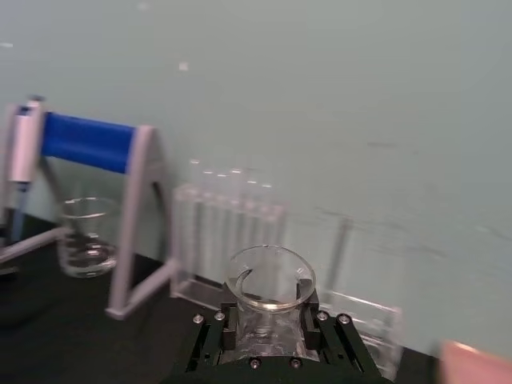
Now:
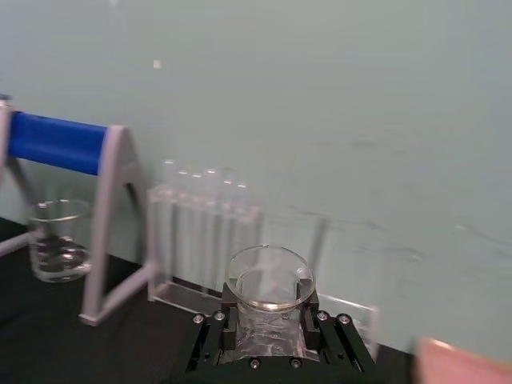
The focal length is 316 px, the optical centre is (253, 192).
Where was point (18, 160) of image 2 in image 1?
[49, 159]
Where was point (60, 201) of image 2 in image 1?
[87, 199]
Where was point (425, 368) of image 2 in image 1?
[450, 370]
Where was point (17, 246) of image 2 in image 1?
[45, 241]
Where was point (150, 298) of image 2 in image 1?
[172, 295]
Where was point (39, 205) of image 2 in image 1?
[67, 202]
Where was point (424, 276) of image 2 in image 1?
[448, 278]
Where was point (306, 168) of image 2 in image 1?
[330, 168]
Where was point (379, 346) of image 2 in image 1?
[403, 349]
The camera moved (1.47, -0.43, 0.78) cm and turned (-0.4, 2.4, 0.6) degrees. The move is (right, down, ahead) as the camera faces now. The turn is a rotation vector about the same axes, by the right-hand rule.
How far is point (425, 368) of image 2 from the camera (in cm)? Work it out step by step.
Match in image 1: (450, 370)
Lens distortion: small
Without the rotation = (450, 370) rotated by (0.4, -2.4, -0.6) degrees = (433, 361)
Disparity in x = 433 − 425 = 8 px, too small to triangulate
Depth ≈ 36.3 cm
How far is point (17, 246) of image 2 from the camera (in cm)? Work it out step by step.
Match in image 1: (45, 241)
Lens distortion: small
Without the rotation = (45, 241) rotated by (0.4, -2.4, -0.6) degrees = (26, 242)
Disparity in x = 26 − 17 = 9 px, too small to triangulate
Depth ≈ 59.8 cm
